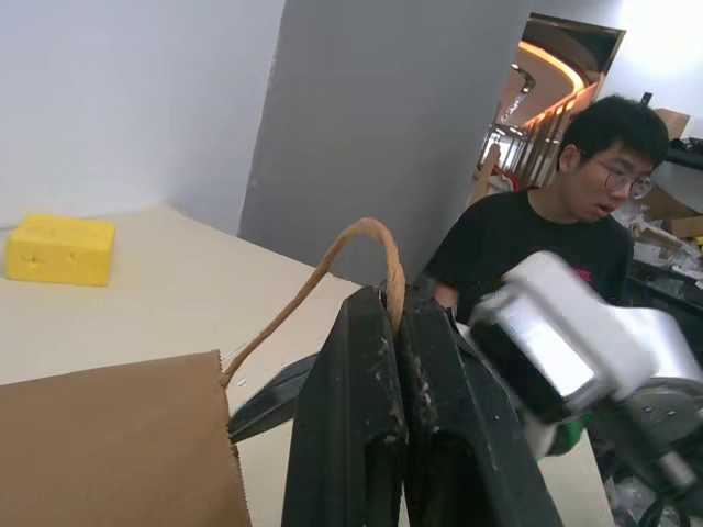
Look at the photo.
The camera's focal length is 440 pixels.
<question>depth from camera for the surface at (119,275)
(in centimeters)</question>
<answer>roughly 55.1 centimeters</answer>
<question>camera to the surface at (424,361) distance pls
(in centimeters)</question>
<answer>roughly 6.5 centimeters</answer>
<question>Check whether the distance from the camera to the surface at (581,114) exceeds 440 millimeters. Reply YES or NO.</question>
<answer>YES</answer>
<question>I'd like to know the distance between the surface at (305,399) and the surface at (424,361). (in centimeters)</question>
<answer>roughly 1.9 centimeters</answer>
